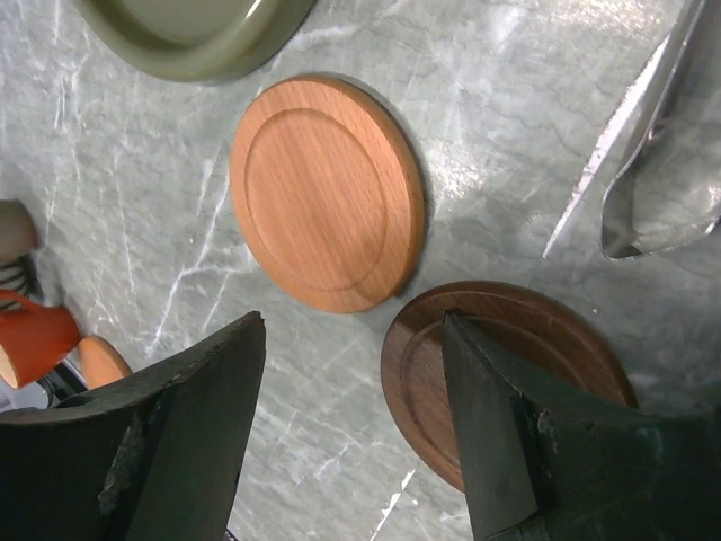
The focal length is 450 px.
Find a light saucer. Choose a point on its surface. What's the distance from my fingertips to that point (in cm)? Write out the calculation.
Where the fingertips would meet: pixel (352, 323), depth ≈ 14.9 cm
Light saucer: pixel (328, 192), depth ≈ 16.1 cm
Ahead = object depth − fingertip depth = 16.1 − 14.9 = 1.2 cm
Right of the fingertips ≈ -0.9 cm
Down from the fingertips ≈ -4.6 cm
Total distance = √(ahead² + right² + down²) = √(1.2² + (-0.9)² + (-4.6)²) = 4.8 cm
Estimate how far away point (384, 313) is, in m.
0.17
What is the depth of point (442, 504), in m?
0.19
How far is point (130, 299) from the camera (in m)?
0.30
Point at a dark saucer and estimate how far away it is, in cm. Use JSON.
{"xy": [417, 378], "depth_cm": 16.7}
